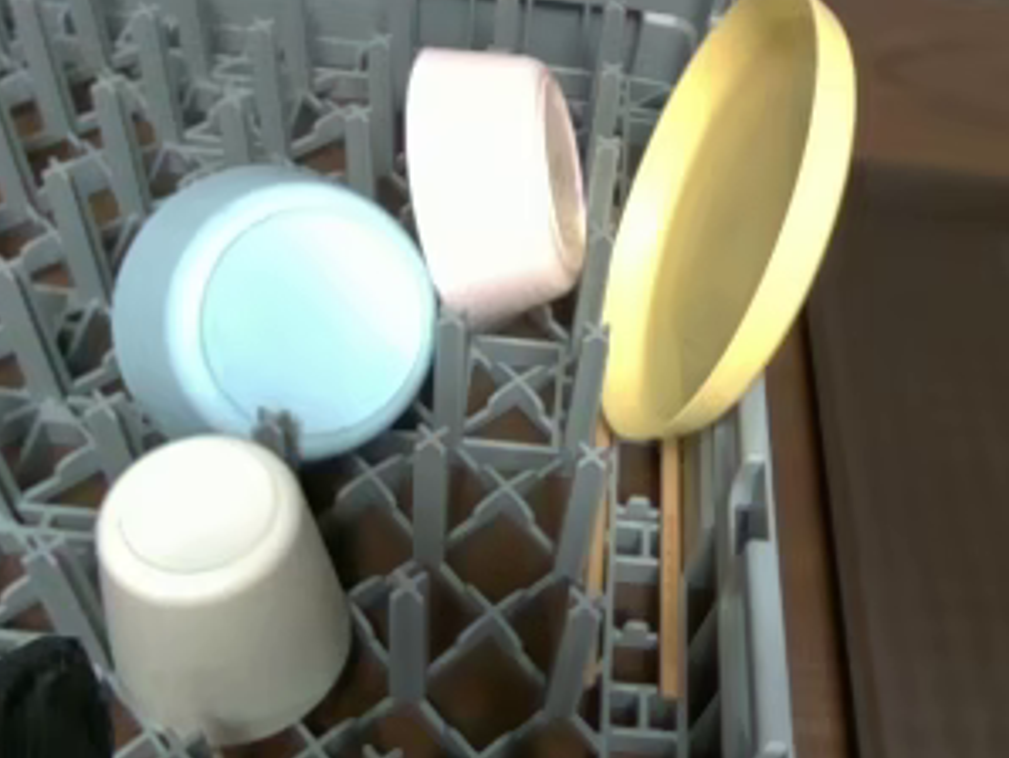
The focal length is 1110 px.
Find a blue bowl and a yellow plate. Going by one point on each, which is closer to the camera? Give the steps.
Blue bowl: pixel (275, 299), depth ≈ 37.8 cm
Yellow plate: pixel (726, 225), depth ≈ 45.3 cm
Comparison: 37.8 < 45.3
Closer: blue bowl
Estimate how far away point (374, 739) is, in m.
0.369
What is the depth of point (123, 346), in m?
0.388
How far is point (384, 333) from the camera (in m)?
0.393
